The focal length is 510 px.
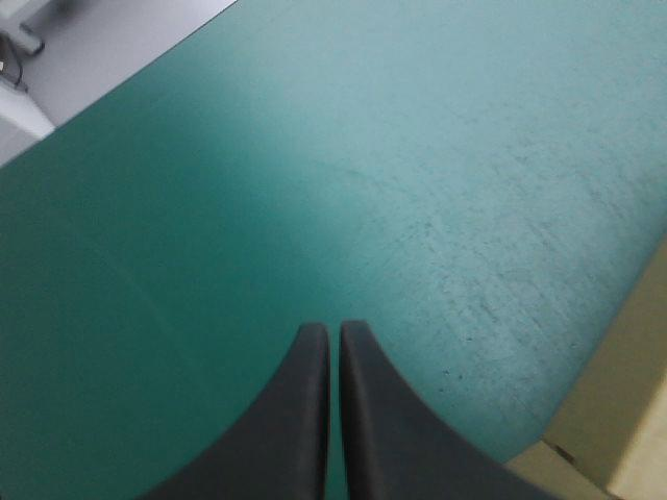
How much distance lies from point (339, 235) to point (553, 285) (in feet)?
0.531

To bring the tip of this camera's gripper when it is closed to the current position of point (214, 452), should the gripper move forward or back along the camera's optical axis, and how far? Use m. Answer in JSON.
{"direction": "back", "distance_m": 0.051}

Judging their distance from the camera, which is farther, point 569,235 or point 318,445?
point 569,235

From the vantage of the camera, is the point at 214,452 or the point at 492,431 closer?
the point at 214,452

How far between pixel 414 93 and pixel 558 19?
0.414 ft

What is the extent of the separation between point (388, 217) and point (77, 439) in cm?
29.2

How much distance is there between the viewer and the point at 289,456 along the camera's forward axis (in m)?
0.067

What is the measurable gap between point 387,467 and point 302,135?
1.299ft

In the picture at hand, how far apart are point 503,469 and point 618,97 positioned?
40.1 cm

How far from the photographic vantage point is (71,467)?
0.388m

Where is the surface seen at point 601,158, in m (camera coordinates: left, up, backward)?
(-0.202, 0.048, -0.385)

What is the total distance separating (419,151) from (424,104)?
0.041 meters

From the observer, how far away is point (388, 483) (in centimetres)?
6.0

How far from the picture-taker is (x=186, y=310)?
41.4 centimetres

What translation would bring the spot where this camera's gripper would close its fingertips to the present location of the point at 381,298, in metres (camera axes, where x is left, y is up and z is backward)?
(-0.039, -0.025, -0.272)

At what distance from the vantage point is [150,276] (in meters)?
0.430

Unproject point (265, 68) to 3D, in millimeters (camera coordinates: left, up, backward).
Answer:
(58, 143, -471)

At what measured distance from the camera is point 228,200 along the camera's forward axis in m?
0.437

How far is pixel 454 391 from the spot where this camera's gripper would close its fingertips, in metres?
0.271

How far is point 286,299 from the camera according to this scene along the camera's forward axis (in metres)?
0.402

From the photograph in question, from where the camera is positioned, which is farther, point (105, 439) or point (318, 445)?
point (105, 439)

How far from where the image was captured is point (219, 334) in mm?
403

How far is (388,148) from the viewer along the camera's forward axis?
16.61 inches

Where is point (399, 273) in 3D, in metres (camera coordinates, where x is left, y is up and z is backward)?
(-0.054, -0.038, -0.395)

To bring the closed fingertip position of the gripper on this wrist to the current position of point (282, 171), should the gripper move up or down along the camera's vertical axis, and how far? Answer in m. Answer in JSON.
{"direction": "up", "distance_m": 0.077}
